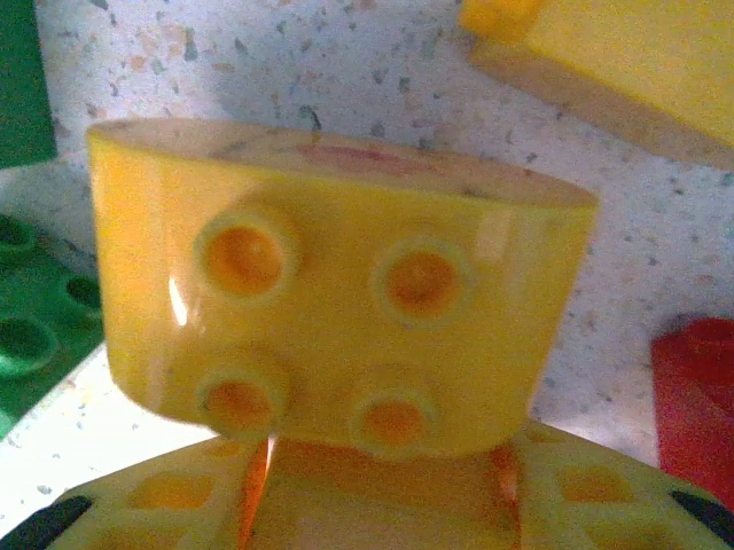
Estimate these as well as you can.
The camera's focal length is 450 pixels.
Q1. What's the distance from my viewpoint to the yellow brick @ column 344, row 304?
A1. 0.044 m

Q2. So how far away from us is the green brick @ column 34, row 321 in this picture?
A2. 0.067 m

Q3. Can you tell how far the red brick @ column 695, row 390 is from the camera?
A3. 0.077 m

